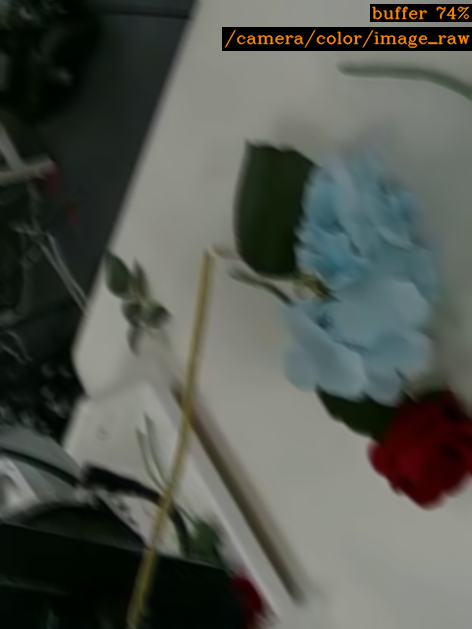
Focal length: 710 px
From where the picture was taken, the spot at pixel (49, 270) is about 137.2 inches away.
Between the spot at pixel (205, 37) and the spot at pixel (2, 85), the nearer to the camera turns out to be the spot at pixel (205, 37).
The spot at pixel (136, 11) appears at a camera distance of 84.1 inches.
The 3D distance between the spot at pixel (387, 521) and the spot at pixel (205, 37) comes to 18.3 inches.
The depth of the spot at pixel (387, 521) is 25.6 inches.
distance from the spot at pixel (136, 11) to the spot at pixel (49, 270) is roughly 64.8 inches
